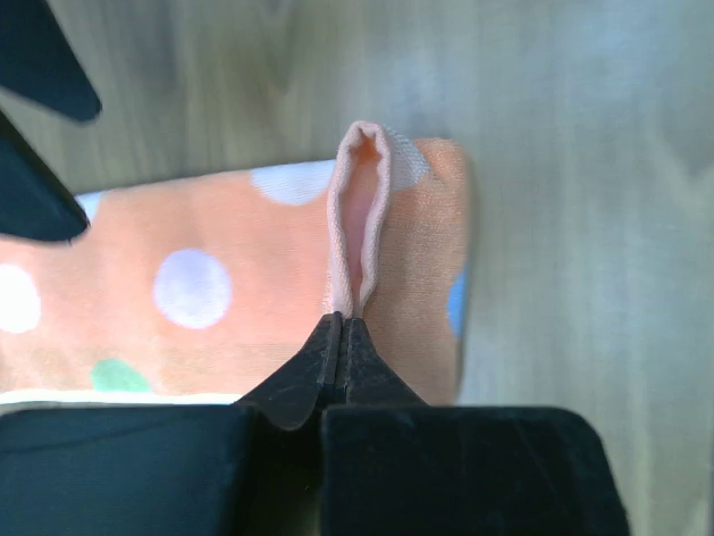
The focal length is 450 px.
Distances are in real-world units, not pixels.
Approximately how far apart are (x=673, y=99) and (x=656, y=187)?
33 mm

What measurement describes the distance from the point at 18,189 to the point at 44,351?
0.741 feet

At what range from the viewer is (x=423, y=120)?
7.73 inches

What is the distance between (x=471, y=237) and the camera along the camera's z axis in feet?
0.65

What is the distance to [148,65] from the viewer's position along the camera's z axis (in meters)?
0.23

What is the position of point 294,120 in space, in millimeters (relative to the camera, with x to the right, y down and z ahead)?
(-30, -70, 214)

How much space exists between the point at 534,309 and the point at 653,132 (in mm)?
84

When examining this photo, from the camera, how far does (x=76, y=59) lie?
181 mm

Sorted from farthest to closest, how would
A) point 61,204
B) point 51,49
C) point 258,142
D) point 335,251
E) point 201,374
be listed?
1. point 201,374
2. point 258,142
3. point 51,49
4. point 335,251
5. point 61,204

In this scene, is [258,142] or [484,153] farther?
[258,142]

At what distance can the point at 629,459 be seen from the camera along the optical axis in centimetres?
19.5

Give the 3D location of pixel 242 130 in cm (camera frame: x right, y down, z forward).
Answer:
(-5.7, -6.9, 22.2)

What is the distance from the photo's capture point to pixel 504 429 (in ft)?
0.11

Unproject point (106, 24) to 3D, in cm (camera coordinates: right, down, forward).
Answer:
(-13.2, -12.8, 23.5)

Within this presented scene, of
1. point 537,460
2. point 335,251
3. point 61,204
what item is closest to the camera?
point 537,460

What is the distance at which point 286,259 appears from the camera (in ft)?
0.74

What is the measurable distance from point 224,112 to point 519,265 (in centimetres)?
16.1

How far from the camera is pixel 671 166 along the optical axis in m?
0.17

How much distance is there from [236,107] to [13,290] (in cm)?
19.9

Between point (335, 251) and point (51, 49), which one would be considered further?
point (51, 49)

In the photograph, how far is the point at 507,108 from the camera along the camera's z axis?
7.31 inches

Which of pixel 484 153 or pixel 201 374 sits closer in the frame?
pixel 484 153

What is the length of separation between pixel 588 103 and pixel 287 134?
0.434ft
